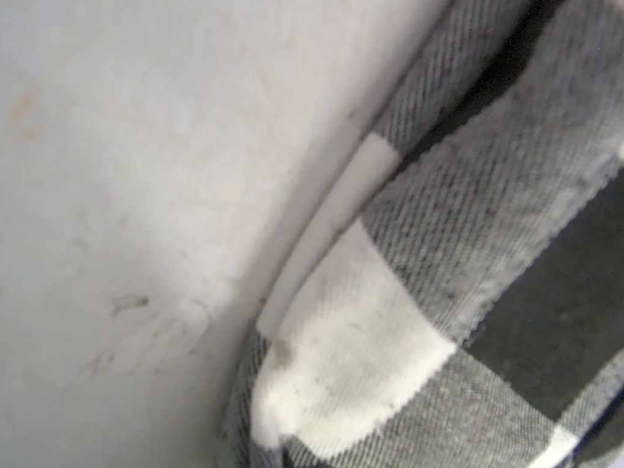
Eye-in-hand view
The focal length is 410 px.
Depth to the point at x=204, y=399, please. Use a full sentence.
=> The z-distance from the camera to the point at x=204, y=399 is 0.075 m.
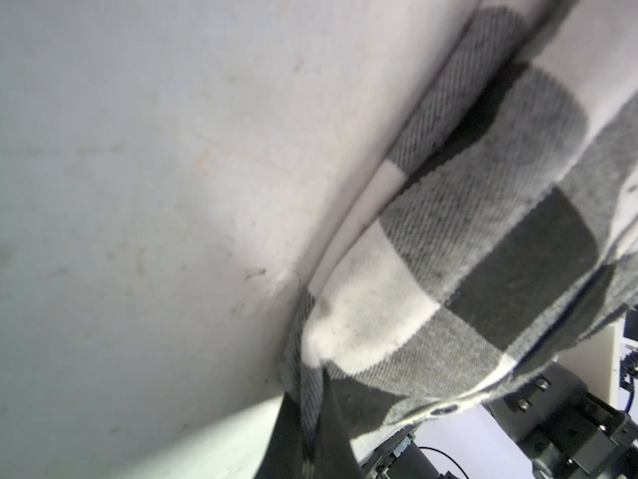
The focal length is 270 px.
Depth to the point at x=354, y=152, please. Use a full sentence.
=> The z-distance from the camera to the point at x=354, y=152 is 0.058 m.
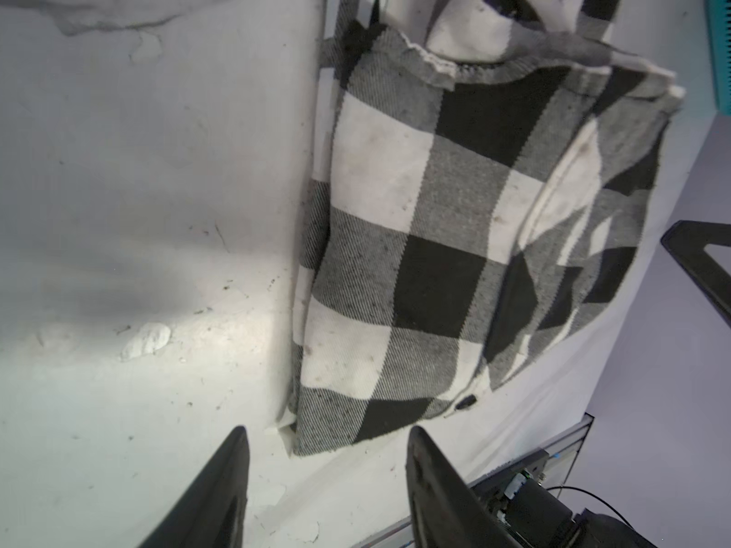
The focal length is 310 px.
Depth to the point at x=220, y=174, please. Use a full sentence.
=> The z-distance from the camera to the point at x=220, y=174 is 0.110 m.
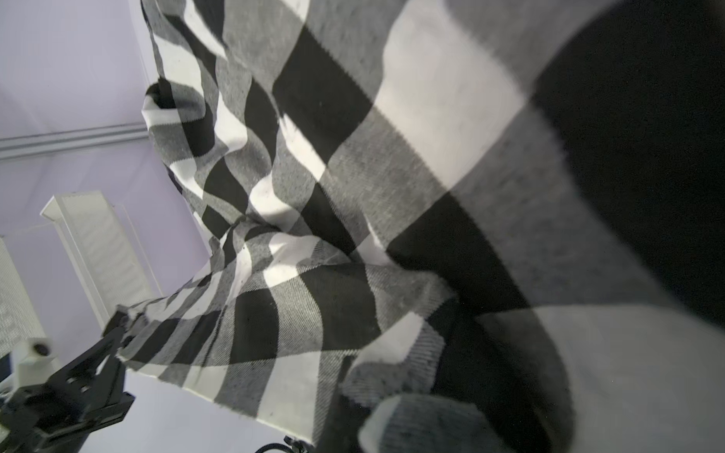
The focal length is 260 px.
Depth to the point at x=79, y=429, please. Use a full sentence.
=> The z-distance from the camera to the point at x=79, y=429 is 0.292 m.
